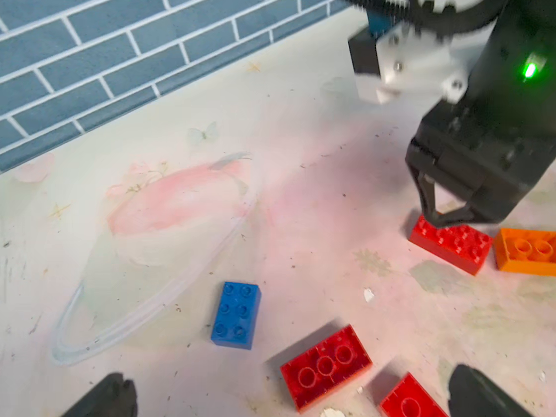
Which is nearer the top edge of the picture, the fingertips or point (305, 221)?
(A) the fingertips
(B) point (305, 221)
(B)
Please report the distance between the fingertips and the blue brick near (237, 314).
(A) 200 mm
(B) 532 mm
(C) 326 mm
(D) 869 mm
(A)
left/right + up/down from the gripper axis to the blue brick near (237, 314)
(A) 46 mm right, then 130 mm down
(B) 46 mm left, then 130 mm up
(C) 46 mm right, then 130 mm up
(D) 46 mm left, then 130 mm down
(D)
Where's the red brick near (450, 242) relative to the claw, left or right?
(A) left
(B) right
(B)
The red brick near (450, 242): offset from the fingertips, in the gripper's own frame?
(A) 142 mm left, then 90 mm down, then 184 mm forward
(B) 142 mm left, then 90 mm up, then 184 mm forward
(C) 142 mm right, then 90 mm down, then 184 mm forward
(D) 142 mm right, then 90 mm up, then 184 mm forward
(C)
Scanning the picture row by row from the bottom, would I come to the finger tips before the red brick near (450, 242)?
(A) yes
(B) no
(A)
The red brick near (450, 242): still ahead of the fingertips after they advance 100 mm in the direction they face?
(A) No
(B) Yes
(B)
